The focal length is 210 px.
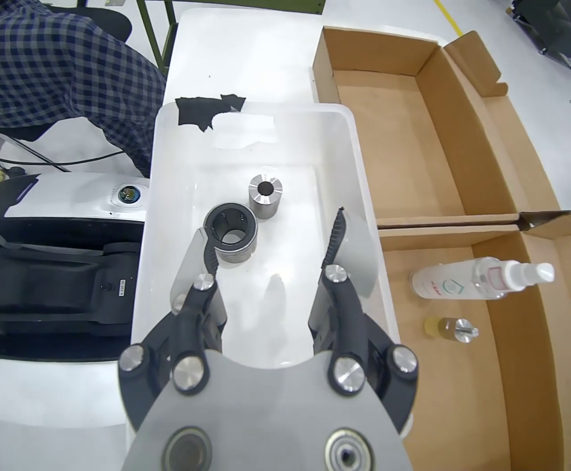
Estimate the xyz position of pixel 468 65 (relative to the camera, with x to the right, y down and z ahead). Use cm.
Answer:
(35.3, -30.0, 35.7)

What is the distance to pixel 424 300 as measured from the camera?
26.3 cm

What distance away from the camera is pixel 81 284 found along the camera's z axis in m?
0.498

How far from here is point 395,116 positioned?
0.350 meters

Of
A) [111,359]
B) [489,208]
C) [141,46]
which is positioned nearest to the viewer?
[489,208]

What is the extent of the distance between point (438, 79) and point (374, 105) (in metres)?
0.120

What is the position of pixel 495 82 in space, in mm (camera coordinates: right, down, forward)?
(448, -297, 389)

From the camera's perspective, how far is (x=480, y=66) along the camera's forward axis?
14.14 inches

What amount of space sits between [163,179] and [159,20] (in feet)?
5.347

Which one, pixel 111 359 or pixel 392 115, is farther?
pixel 111 359

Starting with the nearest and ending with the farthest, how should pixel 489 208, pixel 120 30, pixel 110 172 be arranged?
pixel 489 208
pixel 120 30
pixel 110 172

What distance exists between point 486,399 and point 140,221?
68.4 centimetres

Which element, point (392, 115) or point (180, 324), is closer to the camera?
point (180, 324)

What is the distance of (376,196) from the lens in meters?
0.301

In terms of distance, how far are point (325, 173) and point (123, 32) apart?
0.732 metres

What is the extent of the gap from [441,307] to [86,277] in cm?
73.2

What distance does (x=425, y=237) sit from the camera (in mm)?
231

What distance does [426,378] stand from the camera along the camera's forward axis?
0.235m

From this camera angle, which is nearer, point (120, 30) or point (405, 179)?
point (405, 179)

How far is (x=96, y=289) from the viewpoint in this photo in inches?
19.83

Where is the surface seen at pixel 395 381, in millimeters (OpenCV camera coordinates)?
(35, 47, 60)

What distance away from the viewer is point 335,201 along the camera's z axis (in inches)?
10.06

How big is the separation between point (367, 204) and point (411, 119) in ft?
0.899
